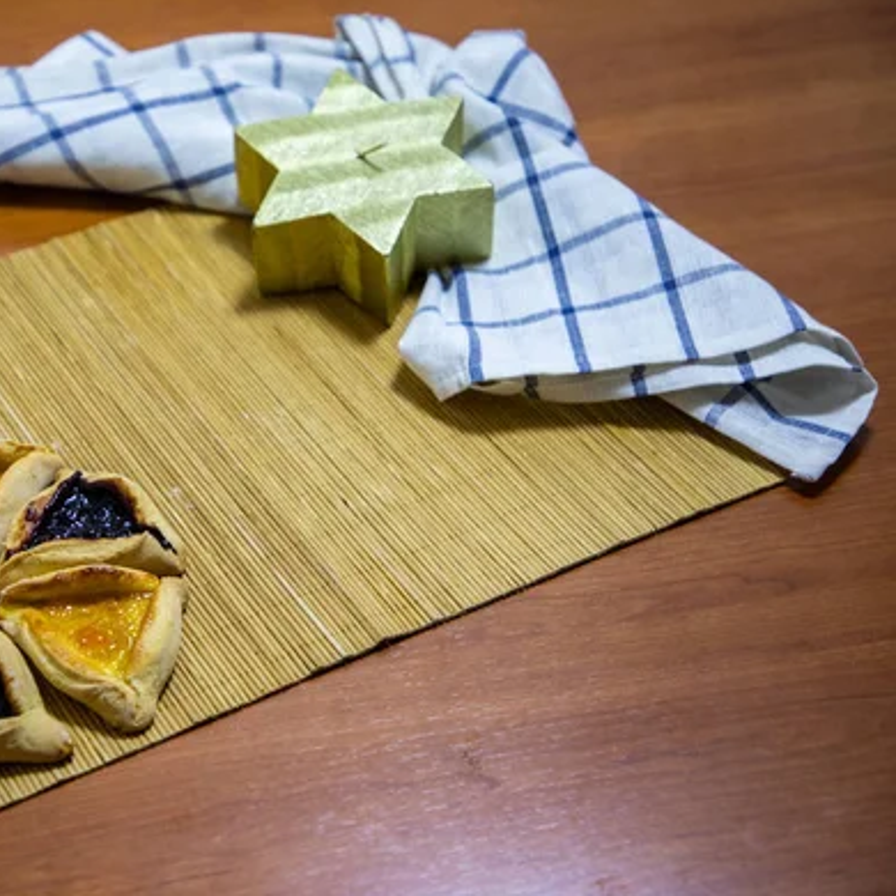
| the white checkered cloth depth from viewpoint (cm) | 96 |
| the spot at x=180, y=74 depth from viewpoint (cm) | 106 |
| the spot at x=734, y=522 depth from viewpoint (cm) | 89 |
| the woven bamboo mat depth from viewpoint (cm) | 94 |
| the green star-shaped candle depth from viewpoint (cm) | 96 |
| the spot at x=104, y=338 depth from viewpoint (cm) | 97 |
